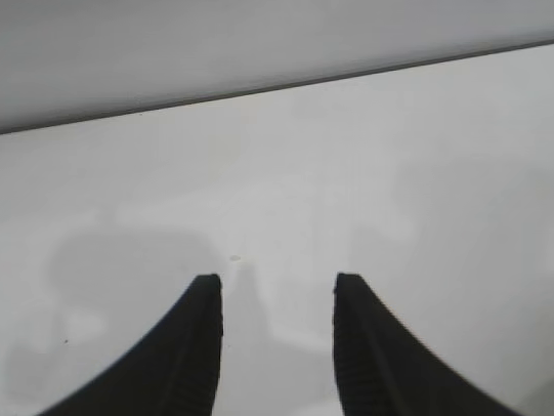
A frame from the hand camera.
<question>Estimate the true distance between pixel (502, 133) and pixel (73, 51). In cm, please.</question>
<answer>24.3 cm</answer>
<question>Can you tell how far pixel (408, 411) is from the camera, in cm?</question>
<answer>7.1 cm</answer>
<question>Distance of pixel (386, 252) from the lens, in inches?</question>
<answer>11.6 in</answer>
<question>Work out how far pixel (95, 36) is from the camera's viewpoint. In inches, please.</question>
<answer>9.4 in</answer>
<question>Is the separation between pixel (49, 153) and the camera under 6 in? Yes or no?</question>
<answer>No</answer>
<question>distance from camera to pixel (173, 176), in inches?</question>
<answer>11.4 in</answer>
